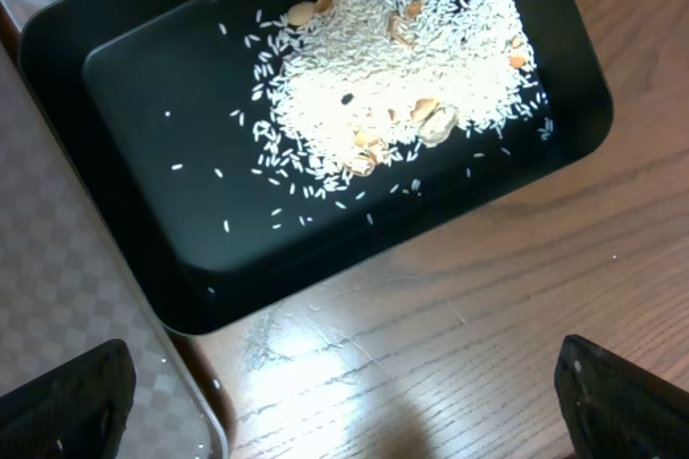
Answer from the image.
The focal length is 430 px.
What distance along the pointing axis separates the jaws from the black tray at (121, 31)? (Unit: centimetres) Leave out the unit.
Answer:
19.9
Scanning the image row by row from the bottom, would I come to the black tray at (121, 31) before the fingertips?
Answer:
no
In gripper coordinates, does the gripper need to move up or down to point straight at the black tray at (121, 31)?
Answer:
up
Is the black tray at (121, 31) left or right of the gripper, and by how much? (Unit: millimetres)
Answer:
127 left
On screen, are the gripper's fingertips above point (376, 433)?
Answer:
yes
